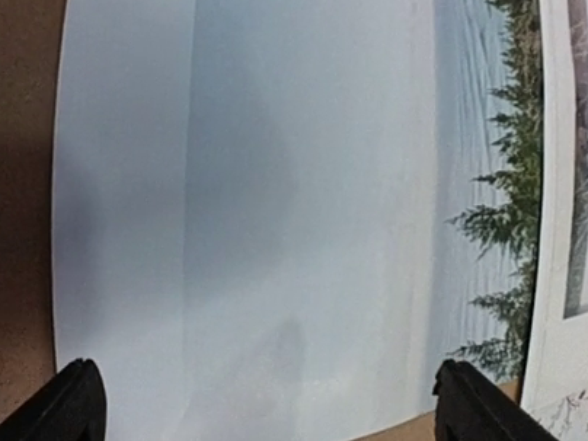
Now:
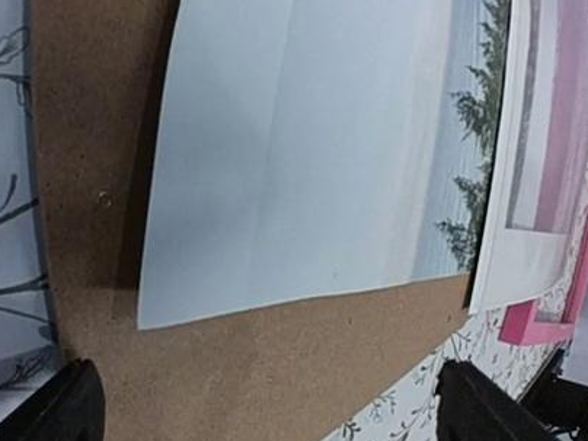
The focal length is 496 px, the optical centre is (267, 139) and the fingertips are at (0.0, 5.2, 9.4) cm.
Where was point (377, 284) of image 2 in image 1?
[365, 431]
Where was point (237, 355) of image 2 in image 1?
out of view
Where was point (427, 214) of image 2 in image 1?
[432, 351]
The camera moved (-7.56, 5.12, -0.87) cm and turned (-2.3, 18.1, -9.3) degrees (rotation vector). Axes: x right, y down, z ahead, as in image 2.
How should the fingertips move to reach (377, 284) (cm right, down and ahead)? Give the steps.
Same point in image 1: (365, 431)
Lens distortion: significant, but it mostly cancels in the depth
Without the rotation = (365, 431) rotated by (2.3, -18.1, 9.3) degrees = (161, 405)
Parallax in x = 161 − 377 = -216 px
Pixels from centre = 161 − 267 = -106 px
Depth = (focal length × move right − pixels from centre × move ahead) / parallax = (496 × (-7.56) − (-106) × (-0.87)) / (-216) = (-3749.76 − 92.22) / (-216) = -3841.98 / (-216) = 17.8 cm
Right of the camera ≈ 4.1 cm
Down from the camera ≈ 5.4 cm
From the fingertips = (right, down, depth) − fingertips = (4.1, 5.4, 17.8) − (0.0, 5.2, 9.4) = (4.1, 0.2, 8.4) cm
Between the fingers? no
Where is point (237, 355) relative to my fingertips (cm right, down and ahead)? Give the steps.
Same point in image 1: out of view, so can't triangulate
Depth ≈ 13.5 cm
Right of the camera ≈ -0.9 cm
Down from the camera ≈ 6.3 cm
From the fingertips = (right, down, depth) − fingertips = (-0.9, 6.3, 13.5) − (0.0, 5.2, 9.4) = (-0.9, 1.1, 4.1) cm
Between the fingers? no
